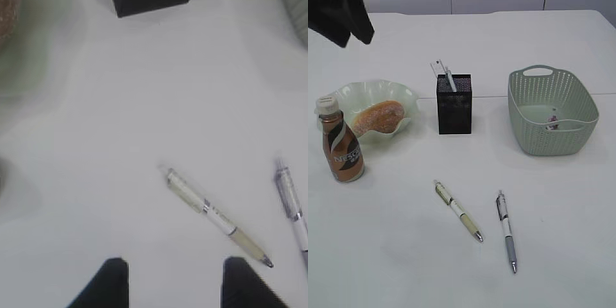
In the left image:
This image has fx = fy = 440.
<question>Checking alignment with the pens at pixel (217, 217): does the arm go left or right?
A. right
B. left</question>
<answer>A</answer>
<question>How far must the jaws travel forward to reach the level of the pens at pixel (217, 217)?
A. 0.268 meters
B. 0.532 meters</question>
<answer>A</answer>
